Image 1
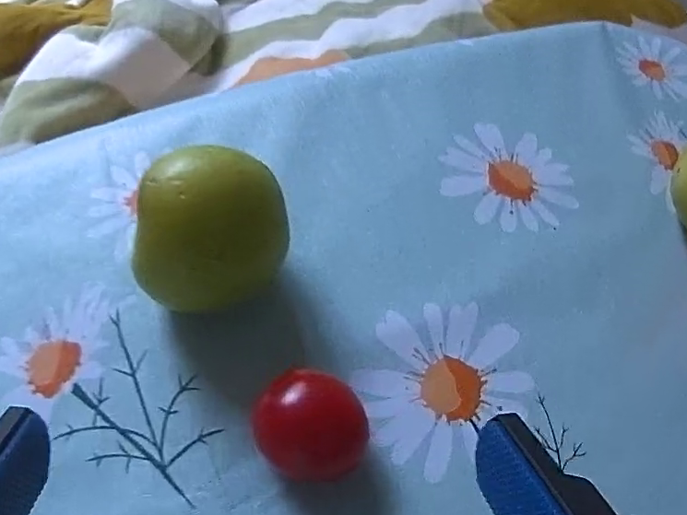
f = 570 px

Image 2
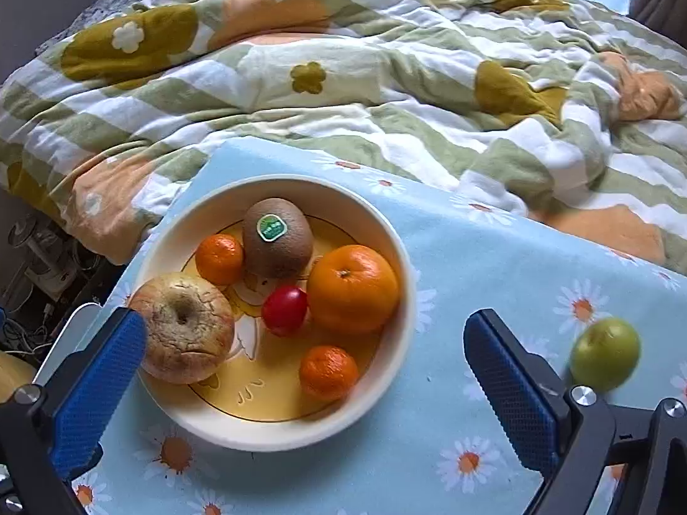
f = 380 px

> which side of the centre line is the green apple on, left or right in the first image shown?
left
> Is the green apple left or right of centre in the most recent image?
right
